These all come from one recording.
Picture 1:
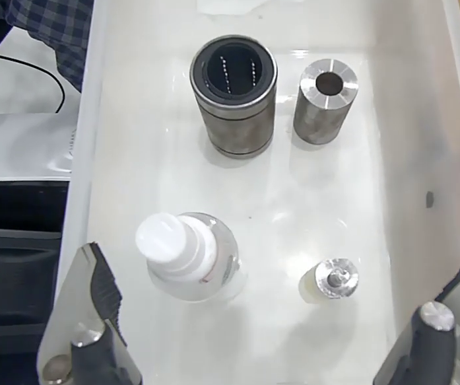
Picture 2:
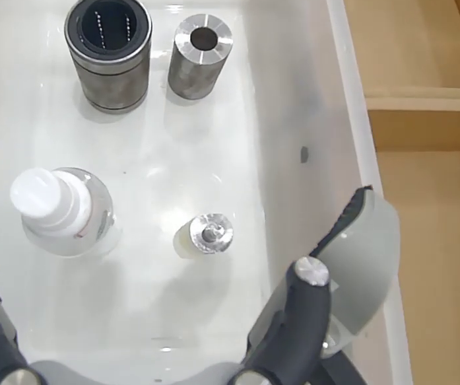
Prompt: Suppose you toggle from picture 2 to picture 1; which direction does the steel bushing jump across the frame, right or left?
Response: right

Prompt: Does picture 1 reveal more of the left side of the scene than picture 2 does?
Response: yes

